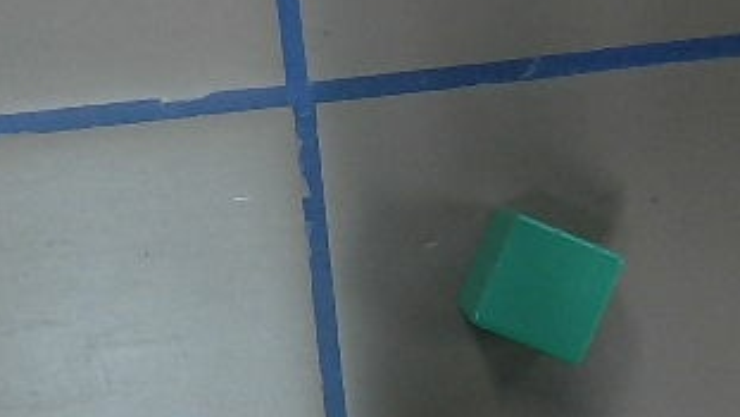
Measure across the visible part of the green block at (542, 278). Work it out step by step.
Real span ~ 4.8 cm
Edges: (517, 342), (562, 231)
Span in the image = sqrt((562 - 517)**2 + (342 - 231)**2) = 120 px
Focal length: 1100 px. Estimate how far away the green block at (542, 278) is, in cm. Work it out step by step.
Distance = focal length * real span / span in the image = 1100 * 4.8 / 120 = 44.0 cm
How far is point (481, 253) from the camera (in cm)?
48.4
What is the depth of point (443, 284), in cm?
50.1
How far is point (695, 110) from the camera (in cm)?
49.2
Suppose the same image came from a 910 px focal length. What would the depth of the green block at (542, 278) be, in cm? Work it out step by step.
Distance = focal length * real span / span in the image = 910 * 4.8 / 120 = 36.4 cm
